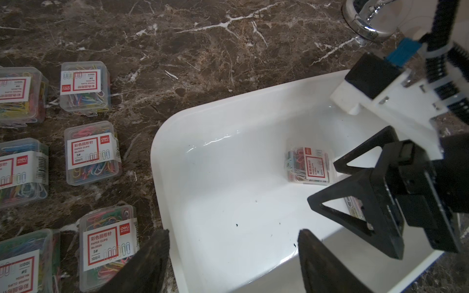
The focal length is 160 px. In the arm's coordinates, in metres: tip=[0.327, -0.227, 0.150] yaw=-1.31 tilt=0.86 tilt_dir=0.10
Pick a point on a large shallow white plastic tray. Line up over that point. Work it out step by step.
Large shallow white plastic tray: pixel (235, 214)
Spot straight below the gripper: (214, 225)
Gap right in the image ≈ 0.027 m
Gap up in the image ≈ 0.012 m
Image right, in the arm's axes = (cos(yaw), sin(yaw)) = (cos(-1.31), sin(-1.31)) = (0.258, -0.966)
Image up, in the arm's axes = (-sin(yaw), cos(yaw)) = (0.966, 0.258)
Move = gap right * image right + gap up * image up = 0.027 * (0.258, -0.966) + 0.012 * (0.966, 0.258) = (0.019, -0.023) m
Target = tip + move = (0.327, -0.227) + (0.019, -0.023) = (0.346, -0.250) m
Distance to move = sqrt(0.019^2 + (-0.023)^2) = 0.030 m
Already lined up (within 0.02 m)? 0.030 >= 0.02, so no
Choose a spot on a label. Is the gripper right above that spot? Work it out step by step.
Label: pixel (111, 243)
Spot straight below the gripper: (214, 225)
Gap right in the image ≈ -0.112 m
Gap up in the image ≈ -0.015 m
Image right, in the arm's axes = (cos(yaw), sin(yaw)) = (cos(-1.31), sin(-1.31)) = (0.258, -0.966)
Image up, in the arm's axes = (-sin(yaw), cos(yaw)) = (0.966, 0.258)
Move = gap right * image right + gap up * image up = -0.112 * (0.258, -0.966) + (-0.015) * (0.966, 0.258) = (-0.043, 0.104) m
Target = tip + move = (0.327, -0.227) + (-0.043, 0.104) = (0.284, -0.123) m
Distance to move = sqrt((-0.043)^2 + 0.104^2) = 0.113 m
Lined up (within 0.02 m)? 0.113 >= 0.02, so no
